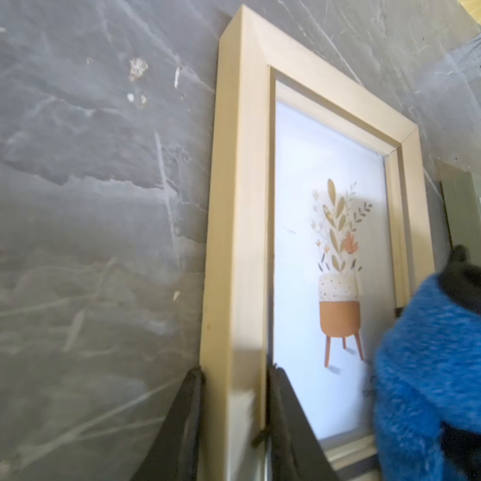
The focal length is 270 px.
Input: What offset, measured in the gripper's frame, separates the fingertips from the blue cloth at (467,371) in cm? Round it.
Output: 8 cm to the right / 1 cm up / 0 cm back.
